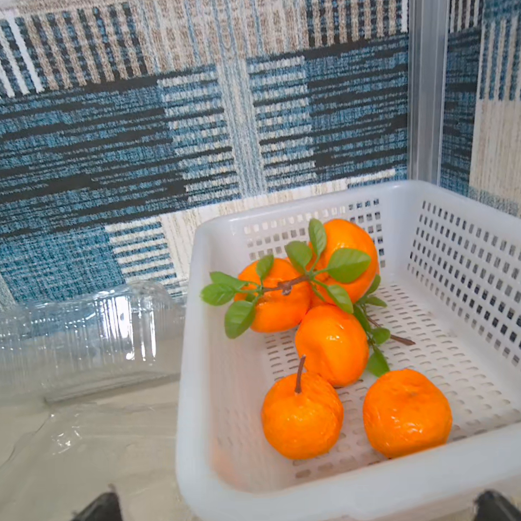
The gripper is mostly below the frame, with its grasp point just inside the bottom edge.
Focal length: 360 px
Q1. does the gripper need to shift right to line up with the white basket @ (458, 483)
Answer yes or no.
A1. Yes.

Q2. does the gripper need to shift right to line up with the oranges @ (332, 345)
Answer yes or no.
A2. Yes.

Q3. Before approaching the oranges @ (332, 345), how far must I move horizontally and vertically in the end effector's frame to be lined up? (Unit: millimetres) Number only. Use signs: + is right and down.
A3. 24, 55

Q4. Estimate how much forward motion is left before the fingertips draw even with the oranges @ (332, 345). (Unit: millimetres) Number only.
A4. 172

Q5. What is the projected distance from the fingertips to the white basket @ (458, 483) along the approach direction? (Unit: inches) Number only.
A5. 1.1

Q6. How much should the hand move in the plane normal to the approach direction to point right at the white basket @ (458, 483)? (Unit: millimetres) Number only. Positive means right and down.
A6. 56, 21

